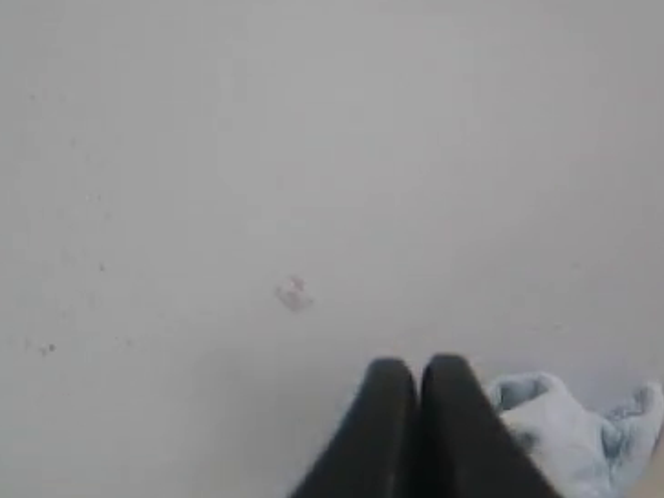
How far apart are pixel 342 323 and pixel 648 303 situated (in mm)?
241

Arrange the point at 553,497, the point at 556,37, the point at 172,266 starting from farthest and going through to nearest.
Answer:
the point at 172,266 > the point at 556,37 > the point at 553,497

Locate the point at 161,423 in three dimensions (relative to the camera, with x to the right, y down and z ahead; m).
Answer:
(-0.144, 0.149, 0.809)

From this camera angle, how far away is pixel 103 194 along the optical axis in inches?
29.53

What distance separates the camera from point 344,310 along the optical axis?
0.734 metres

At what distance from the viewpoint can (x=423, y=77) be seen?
652mm

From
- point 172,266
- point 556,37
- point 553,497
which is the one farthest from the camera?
point 172,266

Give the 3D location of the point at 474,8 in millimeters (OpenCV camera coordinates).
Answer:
(101, -171, 626)

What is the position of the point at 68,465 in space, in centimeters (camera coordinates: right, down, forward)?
(-23.0, 18.9, 84.4)

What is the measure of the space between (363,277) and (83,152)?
0.245 m

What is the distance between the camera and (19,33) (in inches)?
28.42

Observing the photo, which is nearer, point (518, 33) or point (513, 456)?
point (513, 456)

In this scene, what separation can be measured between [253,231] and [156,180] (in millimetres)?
87

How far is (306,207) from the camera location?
711 millimetres

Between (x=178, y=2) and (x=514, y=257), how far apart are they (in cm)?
31.9

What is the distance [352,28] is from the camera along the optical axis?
65.3 centimetres

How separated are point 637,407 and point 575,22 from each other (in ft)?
0.966

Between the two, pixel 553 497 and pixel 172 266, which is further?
pixel 172 266

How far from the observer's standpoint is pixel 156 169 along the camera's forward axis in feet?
2.398

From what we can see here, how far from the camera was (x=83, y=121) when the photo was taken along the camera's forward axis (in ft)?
2.404

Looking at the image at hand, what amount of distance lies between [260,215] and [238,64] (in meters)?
0.119

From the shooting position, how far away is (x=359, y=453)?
0.092 meters

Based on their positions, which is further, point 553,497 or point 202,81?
point 202,81
